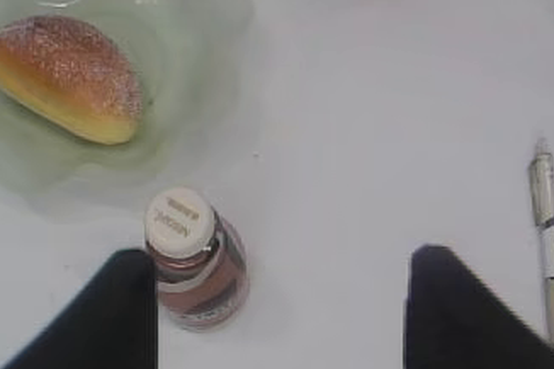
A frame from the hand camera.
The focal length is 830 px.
Tool tip moves 10cm along its heading. Still short of the coffee @ x=192, y=255 afterwards? (Y/N) -> Y.
I need to line up with the coffee @ x=192, y=255. How far sideways? (Unit: centimeters) Just the number. Use signs: + is right. -> -3.8
